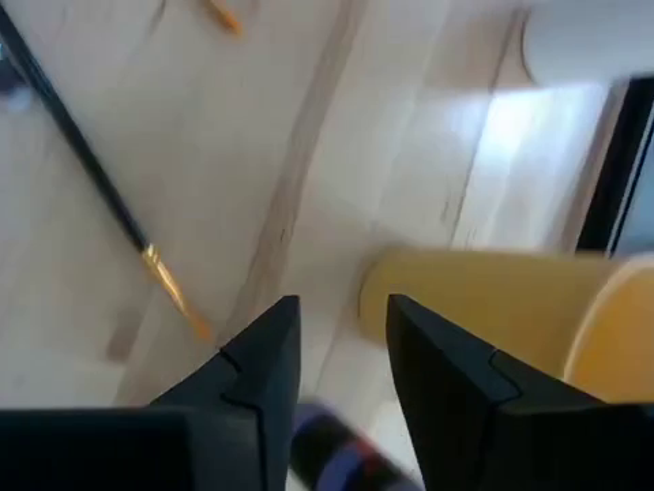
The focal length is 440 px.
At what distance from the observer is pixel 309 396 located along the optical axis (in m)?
0.211

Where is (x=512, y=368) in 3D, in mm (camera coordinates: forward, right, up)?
(69, 29, -19)

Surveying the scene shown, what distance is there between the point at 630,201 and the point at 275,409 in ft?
1.101

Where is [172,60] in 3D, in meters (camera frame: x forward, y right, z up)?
(0.153, -0.055, 0.065)

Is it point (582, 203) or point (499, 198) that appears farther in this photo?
point (582, 203)

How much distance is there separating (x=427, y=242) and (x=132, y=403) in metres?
0.159

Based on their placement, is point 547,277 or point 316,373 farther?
point 316,373

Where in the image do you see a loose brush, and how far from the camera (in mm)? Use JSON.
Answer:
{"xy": [91, 167], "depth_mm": 143}

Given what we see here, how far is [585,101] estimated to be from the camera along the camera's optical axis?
0.299 m

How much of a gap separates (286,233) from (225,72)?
68 mm

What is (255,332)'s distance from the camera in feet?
0.273

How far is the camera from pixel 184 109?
6.24 inches

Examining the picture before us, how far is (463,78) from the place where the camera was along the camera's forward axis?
234 millimetres

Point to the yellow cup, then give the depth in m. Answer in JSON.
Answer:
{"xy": [518, 321], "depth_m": 0.140}

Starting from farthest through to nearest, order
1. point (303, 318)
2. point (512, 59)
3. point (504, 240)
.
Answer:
point (504, 240) → point (512, 59) → point (303, 318)

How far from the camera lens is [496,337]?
0.473 ft

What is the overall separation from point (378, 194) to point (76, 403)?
0.498 feet

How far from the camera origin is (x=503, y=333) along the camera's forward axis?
143mm

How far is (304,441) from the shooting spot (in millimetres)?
190
